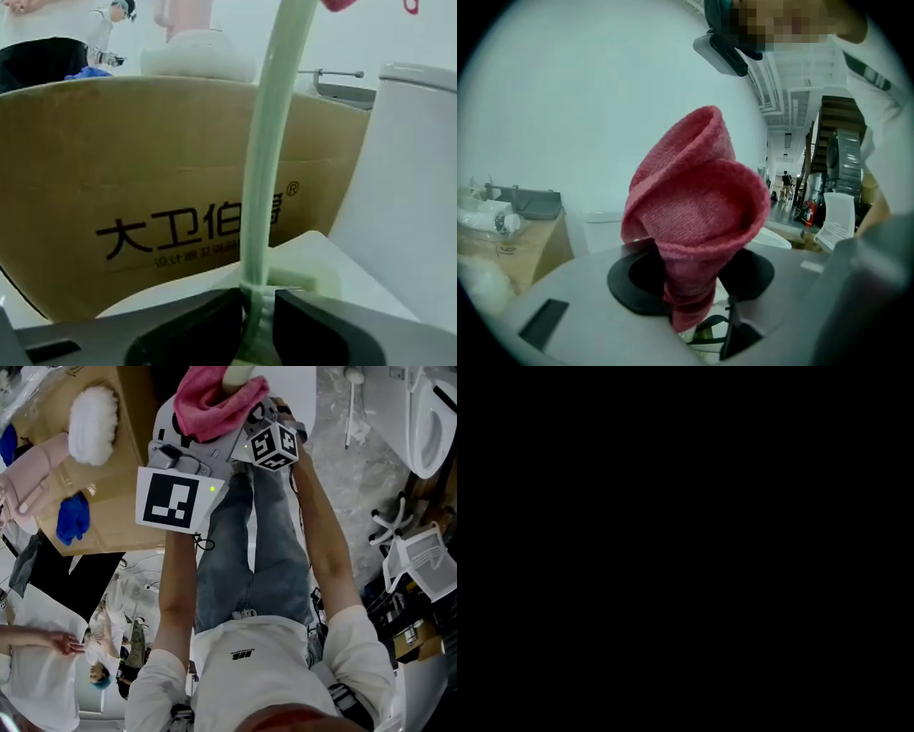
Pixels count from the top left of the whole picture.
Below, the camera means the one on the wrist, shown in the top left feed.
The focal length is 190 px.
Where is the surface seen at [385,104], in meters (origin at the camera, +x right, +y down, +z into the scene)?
(0.217, -0.117, 0.205)

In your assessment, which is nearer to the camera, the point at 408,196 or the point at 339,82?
the point at 408,196

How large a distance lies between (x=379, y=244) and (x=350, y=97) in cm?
42.6

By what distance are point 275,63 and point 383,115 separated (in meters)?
0.248

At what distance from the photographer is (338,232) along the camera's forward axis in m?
0.313

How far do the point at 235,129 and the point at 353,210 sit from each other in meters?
0.241

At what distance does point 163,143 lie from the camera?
26.4 cm

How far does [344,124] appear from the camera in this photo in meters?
0.365

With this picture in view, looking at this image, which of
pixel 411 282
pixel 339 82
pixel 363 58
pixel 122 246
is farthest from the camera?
pixel 339 82

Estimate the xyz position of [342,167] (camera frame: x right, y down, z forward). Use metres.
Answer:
(0.288, -0.045, 0.430)

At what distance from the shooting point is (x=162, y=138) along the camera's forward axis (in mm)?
261

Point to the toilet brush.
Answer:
[271,133]

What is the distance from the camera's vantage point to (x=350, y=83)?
0.450m

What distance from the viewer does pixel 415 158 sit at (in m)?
0.173

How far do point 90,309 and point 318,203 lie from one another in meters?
0.599

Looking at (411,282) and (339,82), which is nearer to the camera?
(411,282)

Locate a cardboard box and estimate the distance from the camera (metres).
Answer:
[152,197], 0.288 metres

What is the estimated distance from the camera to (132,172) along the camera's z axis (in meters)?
0.263

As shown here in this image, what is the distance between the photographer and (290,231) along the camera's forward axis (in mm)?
452
